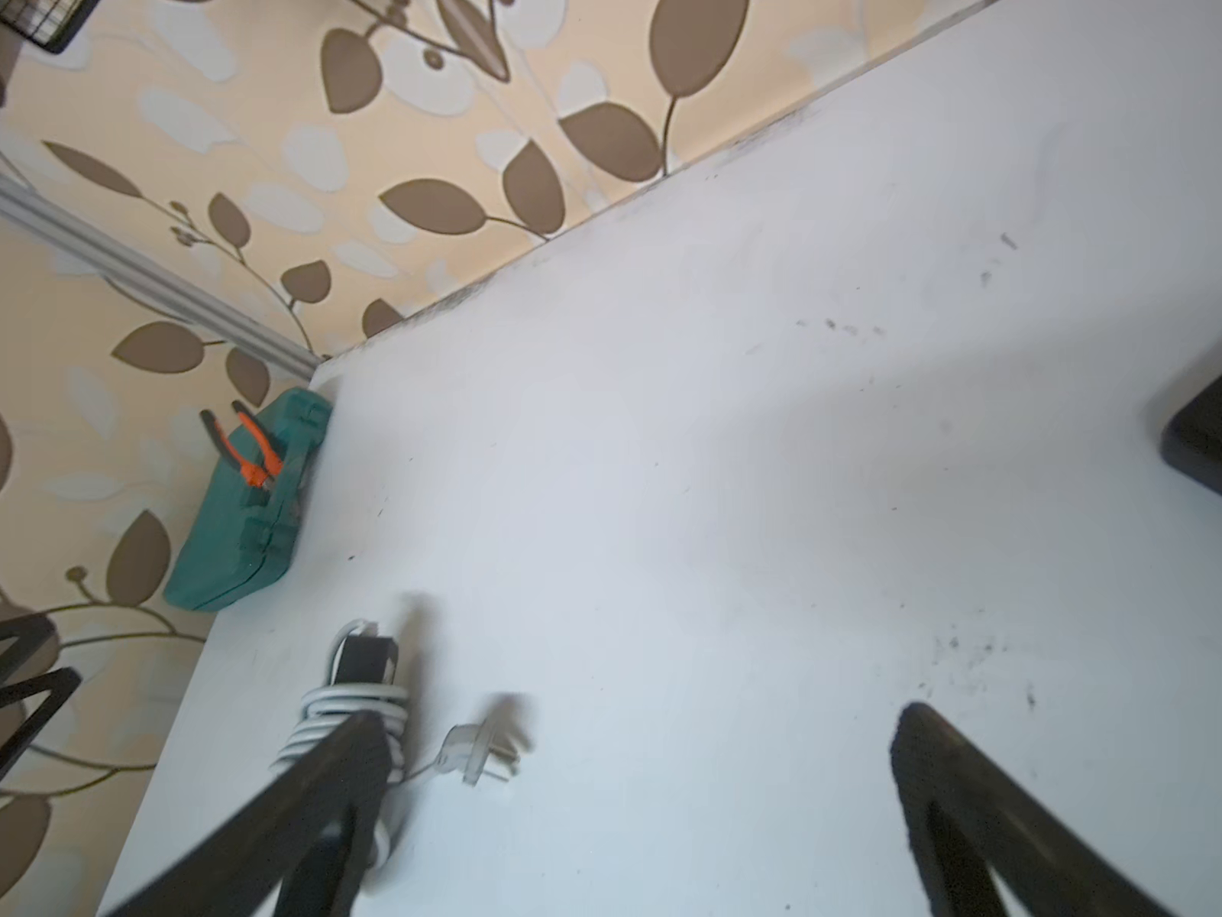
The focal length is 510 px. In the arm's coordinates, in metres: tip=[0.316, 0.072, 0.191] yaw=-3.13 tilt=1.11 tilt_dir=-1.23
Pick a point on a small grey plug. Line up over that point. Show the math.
Small grey plug: pixel (468, 750)
Going straight down, the gripper lands at: (855, 768)
Error right in the image ≈ -0.222 m
Error up in the image ≈ 0.010 m
Image right, in the arm's axes = (cos(yaw), sin(yaw)) = (cos(-3.13), sin(-3.13)) = (-1.000, -0.012)
Image up, in the arm's axes = (-sin(yaw), cos(yaw)) = (0.012, -1.000)
Move = error right × image right + error up × image up = -0.222 × (-1.000, -0.012) + 0.010 × (0.012, -1.000) = (0.222, -0.007) m
Goal = tip + move = (0.316, 0.072) + (0.222, -0.007) = (0.538, 0.065) m
Length of the move = √(0.222² + (-0.007)²) = 0.222 m
Already lined up (within 0.02 m)? 0.222 ≥ 0.02, so no
